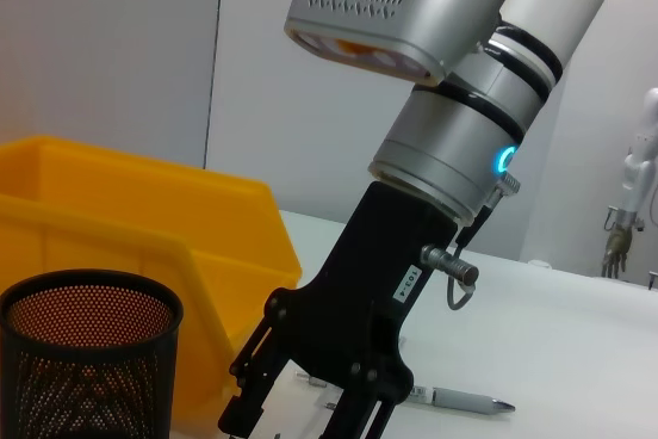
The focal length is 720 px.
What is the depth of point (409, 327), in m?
0.607
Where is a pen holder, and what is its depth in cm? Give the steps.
Position in the image: (87, 354)
Edge pixels: (0, 402), (171, 402)
Size in the image = 171 - 0 = 171 px
True size ≈ 7.5 cm
Distance = focal length * true size / size in the image = 720 * 7.5 / 171 = 31.6 cm
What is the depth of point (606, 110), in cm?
227.2
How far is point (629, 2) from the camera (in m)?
2.162
